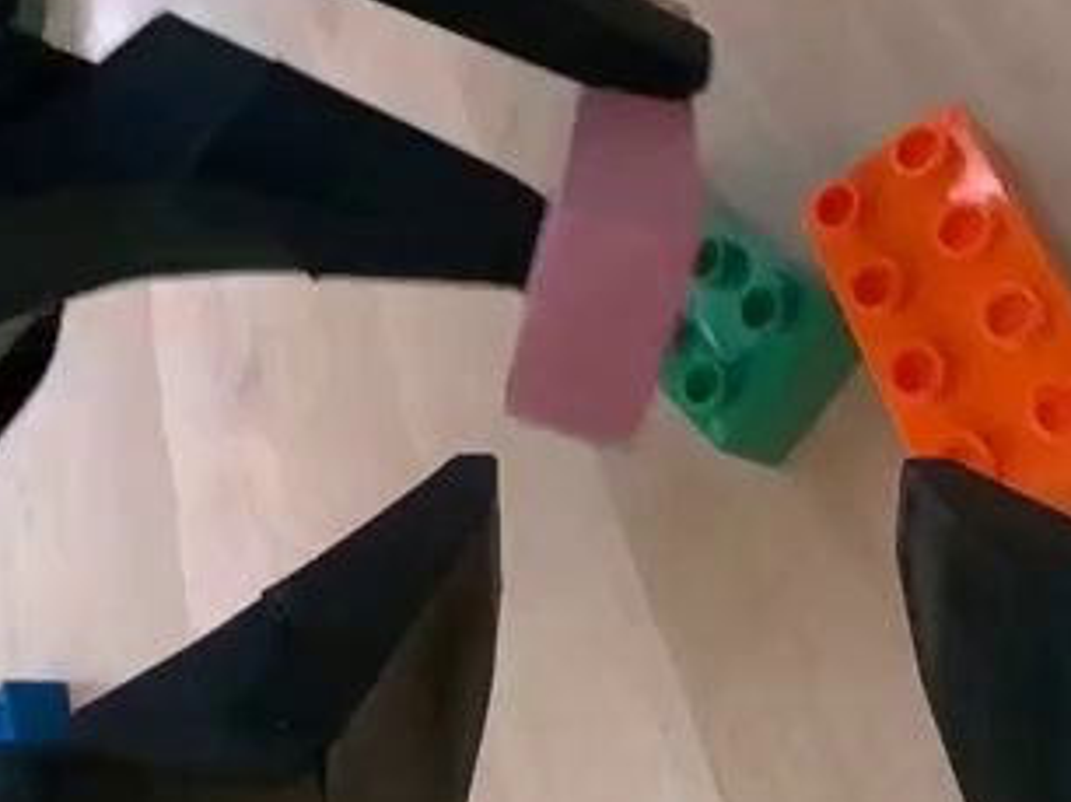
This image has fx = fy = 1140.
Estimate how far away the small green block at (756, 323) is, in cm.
19.4
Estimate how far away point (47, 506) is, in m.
0.378
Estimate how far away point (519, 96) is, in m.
0.278
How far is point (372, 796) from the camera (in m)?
0.067
